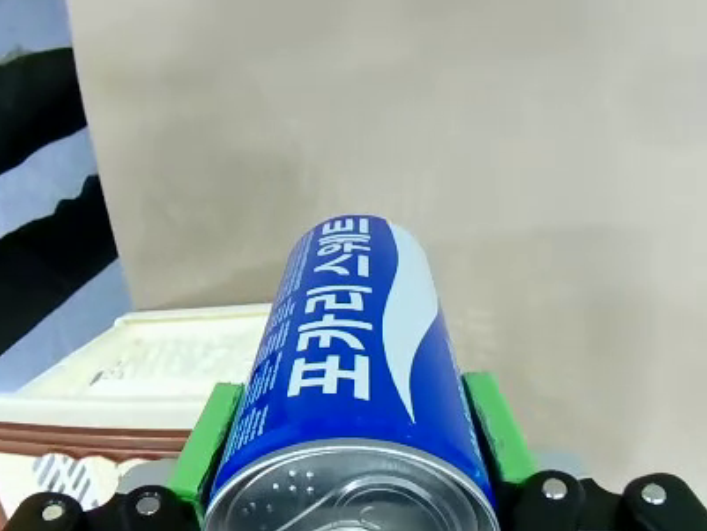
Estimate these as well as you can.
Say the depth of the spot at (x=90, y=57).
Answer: 0.448 m
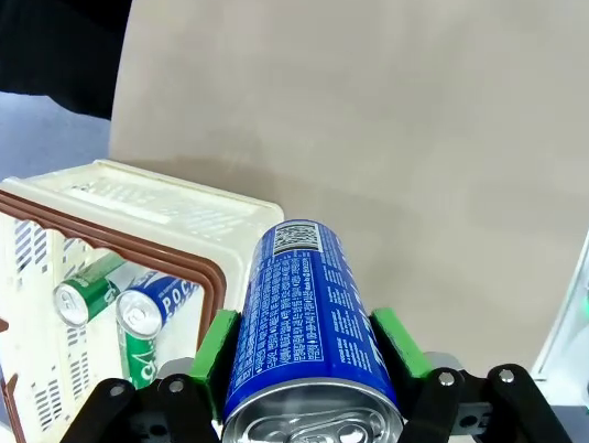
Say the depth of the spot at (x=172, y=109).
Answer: 0.435 m
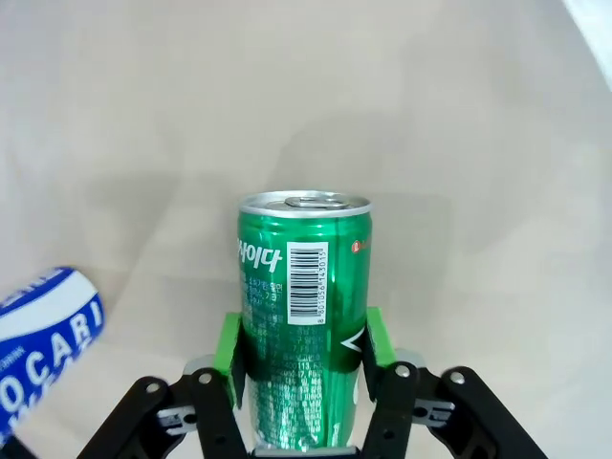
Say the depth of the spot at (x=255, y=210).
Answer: 0.115 m
